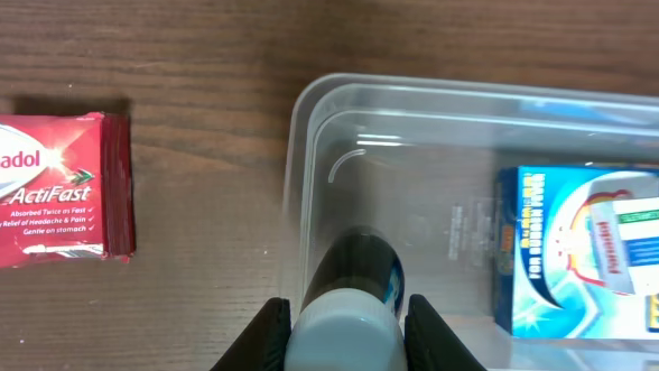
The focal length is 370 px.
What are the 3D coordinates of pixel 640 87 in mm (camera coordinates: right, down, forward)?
(218, -68, 248)

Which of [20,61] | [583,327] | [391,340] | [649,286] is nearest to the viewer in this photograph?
[391,340]

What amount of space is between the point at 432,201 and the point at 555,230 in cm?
7.3

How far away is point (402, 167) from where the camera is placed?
0.24 meters

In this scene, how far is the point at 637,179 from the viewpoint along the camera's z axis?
214mm

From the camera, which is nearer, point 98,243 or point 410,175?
point 98,243

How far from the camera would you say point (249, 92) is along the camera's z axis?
238mm

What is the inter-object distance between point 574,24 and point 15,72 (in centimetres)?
37.2

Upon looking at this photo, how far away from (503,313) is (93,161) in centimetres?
25.4

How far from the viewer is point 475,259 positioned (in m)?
0.24

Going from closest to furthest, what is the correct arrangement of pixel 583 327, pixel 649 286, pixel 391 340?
1. pixel 391 340
2. pixel 649 286
3. pixel 583 327

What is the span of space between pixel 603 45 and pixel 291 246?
0.26 meters

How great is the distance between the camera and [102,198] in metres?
0.20

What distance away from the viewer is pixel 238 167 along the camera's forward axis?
0.772ft

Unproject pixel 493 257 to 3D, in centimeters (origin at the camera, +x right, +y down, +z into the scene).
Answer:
(10.9, 4.8, 23.9)

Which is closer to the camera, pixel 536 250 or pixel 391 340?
pixel 391 340

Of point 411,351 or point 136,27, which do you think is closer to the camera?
point 411,351

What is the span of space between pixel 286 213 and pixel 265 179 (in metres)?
0.03

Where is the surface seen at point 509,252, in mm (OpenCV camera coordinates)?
(108, 41, 216)

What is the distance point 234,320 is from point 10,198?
0.14 m

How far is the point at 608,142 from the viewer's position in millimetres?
244

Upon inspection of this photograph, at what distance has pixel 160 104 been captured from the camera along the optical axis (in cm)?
23.5

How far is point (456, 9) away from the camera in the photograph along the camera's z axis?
0.805ft
